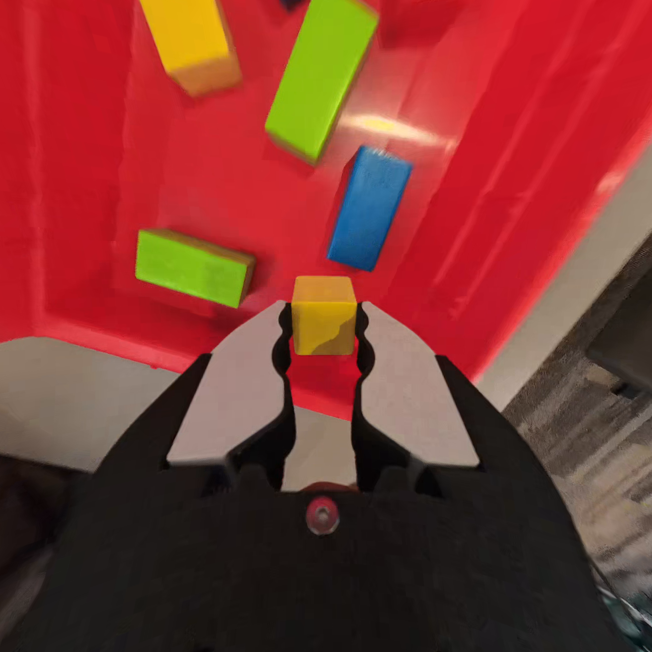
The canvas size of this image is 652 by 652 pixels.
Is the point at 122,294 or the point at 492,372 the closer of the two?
the point at 122,294

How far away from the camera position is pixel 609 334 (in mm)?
971

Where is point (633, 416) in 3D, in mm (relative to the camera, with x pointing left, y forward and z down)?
(-1318, 1172, 386)

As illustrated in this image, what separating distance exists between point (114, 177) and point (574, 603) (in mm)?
241

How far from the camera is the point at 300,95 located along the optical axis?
0.129 metres

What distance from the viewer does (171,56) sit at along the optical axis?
0.401 feet

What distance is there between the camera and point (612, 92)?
0.295 ft

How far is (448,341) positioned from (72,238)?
0.205 m

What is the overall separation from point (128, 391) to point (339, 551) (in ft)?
0.833

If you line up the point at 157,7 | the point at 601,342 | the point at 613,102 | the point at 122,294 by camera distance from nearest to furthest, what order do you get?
the point at 613,102
the point at 157,7
the point at 122,294
the point at 601,342

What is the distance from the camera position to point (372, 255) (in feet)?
0.527

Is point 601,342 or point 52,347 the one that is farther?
point 601,342

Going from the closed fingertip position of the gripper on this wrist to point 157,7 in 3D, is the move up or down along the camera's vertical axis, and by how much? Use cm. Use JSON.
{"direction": "up", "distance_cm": 12.5}

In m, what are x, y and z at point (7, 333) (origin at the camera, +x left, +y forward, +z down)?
(0.158, 0.135, 0.004)

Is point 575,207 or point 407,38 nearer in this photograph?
point 575,207

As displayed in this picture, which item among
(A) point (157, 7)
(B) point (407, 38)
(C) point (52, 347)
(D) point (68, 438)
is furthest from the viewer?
(D) point (68, 438)

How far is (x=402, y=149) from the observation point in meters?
0.166

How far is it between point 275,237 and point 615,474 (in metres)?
1.991

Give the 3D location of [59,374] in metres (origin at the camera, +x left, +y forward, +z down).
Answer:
(0.217, 0.223, 0.040)

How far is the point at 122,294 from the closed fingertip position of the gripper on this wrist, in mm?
147

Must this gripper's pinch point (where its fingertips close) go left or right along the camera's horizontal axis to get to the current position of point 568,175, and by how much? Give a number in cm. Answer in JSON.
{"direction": "right", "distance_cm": 8.6}

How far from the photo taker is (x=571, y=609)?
0.042 meters

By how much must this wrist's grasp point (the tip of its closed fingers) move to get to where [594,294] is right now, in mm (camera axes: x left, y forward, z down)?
(-206, 66, -14)

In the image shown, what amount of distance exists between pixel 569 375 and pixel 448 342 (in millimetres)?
1323

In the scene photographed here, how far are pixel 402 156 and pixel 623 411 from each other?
163.7cm

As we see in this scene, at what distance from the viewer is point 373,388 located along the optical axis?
0.262ft

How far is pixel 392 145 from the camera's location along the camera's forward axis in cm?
16.4
